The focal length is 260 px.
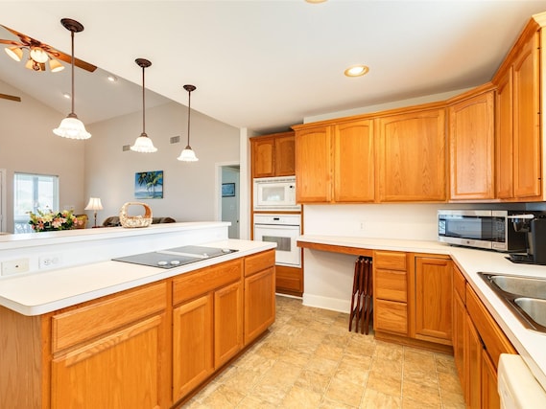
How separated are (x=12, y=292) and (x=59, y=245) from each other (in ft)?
1.48

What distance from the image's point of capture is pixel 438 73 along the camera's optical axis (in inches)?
95.7

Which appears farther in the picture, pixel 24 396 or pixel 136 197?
pixel 136 197

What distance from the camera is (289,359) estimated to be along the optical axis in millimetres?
2272

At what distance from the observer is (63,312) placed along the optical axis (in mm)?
1049

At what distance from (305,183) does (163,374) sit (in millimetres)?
2443

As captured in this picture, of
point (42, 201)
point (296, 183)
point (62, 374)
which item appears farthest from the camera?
point (42, 201)

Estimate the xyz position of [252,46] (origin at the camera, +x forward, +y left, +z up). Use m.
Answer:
(1.97, 0.16, 1.19)

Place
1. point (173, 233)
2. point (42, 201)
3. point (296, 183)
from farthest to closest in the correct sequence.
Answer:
point (42, 201) > point (296, 183) > point (173, 233)

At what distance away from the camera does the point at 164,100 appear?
5.61 metres

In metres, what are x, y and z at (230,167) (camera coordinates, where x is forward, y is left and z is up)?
(5.11, 0.84, 0.73)

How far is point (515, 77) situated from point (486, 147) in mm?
619

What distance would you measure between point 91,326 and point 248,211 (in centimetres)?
301

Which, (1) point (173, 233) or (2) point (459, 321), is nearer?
(2) point (459, 321)

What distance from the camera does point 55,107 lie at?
6377 millimetres

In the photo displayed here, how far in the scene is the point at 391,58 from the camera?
2.19 meters

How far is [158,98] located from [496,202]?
5.88 metres

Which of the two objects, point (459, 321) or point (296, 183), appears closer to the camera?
point (459, 321)

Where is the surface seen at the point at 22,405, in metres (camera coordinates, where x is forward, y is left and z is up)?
(1.07, 1.07, -0.86)

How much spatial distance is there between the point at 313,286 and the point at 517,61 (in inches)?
114

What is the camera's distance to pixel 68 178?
677 cm

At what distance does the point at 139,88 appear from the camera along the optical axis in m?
5.29

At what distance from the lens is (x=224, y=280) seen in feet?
6.47
